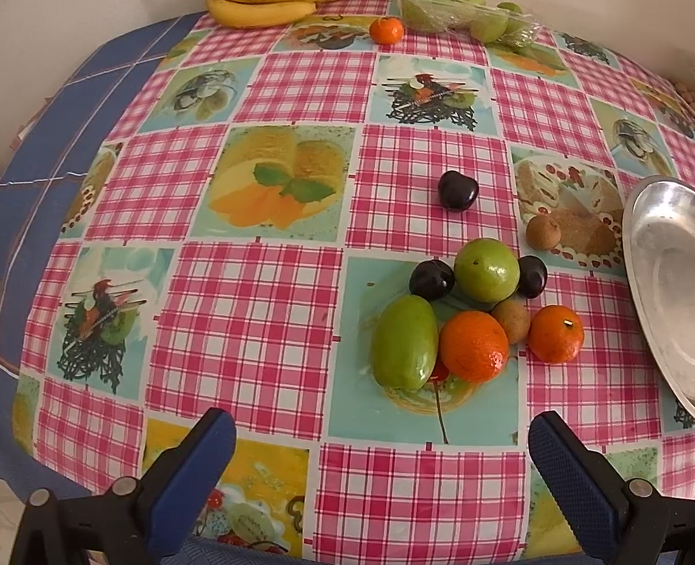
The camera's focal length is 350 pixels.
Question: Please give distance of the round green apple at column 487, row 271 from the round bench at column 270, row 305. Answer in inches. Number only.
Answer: 5.2

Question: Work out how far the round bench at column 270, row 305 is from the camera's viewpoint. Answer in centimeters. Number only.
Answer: 22.2

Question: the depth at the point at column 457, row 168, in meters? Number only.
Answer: 0.260

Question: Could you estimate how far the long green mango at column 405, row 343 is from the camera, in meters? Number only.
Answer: 0.176

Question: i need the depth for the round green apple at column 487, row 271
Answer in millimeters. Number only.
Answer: 180

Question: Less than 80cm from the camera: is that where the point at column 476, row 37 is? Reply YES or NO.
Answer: YES

